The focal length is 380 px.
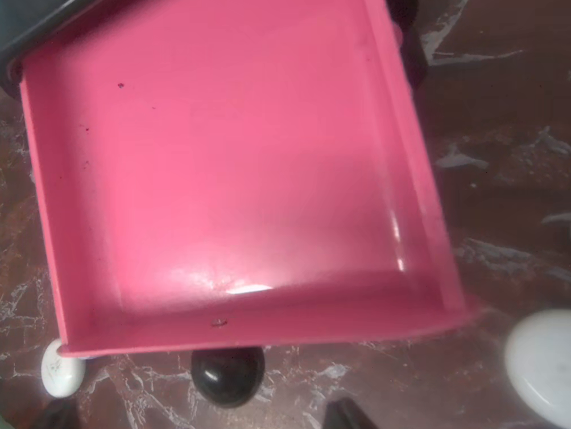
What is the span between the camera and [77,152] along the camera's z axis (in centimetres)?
19.4

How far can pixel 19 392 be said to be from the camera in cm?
36.0

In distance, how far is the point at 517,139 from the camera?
0.822 ft

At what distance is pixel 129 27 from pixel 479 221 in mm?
219

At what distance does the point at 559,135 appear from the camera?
24.4 cm

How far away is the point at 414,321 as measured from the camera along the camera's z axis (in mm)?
127

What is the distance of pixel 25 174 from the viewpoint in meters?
0.42

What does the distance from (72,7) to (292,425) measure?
258 millimetres

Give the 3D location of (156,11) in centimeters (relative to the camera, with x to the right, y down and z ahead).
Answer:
(-6.5, -9.5, 18.0)

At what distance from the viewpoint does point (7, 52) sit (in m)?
0.15

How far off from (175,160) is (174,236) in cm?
3.5

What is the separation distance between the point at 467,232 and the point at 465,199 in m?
0.02

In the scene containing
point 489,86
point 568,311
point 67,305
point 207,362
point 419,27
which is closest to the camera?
point 207,362

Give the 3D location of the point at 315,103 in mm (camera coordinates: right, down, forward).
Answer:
(10, -42, 159)

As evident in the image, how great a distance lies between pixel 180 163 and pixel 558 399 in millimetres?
200

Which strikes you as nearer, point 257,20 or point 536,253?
point 257,20

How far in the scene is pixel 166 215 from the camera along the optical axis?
0.18m

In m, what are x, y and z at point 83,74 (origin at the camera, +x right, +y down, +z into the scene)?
(-0.115, -0.074, 0.196)

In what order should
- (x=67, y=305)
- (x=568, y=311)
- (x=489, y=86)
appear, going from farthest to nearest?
(x=489, y=86), (x=568, y=311), (x=67, y=305)

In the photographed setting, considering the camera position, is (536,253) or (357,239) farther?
(536,253)

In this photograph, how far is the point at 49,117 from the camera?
7.24 inches

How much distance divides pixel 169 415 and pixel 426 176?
26.8 cm

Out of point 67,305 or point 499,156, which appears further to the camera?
point 499,156
